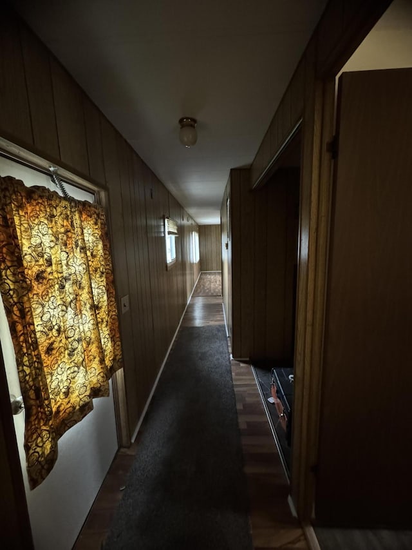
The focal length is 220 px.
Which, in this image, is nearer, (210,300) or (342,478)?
(342,478)

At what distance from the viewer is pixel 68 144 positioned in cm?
107

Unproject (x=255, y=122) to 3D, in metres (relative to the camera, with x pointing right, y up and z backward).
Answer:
(0.36, 1.09, -1.53)

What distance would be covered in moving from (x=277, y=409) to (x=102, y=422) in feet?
4.64

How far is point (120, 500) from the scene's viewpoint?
134 cm

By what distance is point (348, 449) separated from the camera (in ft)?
3.52

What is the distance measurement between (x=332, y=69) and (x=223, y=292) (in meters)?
4.66

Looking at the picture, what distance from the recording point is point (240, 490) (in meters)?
1.37

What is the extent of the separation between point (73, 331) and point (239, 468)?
57.6 inches

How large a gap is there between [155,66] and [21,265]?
42.2 inches

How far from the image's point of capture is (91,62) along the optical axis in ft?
3.24

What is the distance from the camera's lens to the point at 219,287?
23.5ft

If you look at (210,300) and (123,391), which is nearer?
(123,391)

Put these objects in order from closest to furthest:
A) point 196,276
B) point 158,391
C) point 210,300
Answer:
point 158,391, point 210,300, point 196,276

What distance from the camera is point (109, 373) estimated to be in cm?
131

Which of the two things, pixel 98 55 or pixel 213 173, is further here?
pixel 213 173

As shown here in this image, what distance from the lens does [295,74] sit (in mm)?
1087

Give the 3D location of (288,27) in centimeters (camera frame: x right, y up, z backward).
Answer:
(33, 98, -85)

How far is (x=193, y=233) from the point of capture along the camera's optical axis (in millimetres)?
7062

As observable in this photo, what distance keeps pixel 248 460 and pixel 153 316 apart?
59.8 inches

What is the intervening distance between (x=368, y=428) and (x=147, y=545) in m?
1.28

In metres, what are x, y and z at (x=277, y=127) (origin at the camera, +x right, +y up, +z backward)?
(0.47, 0.97, -1.43)

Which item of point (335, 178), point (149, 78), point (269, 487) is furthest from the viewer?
point (269, 487)
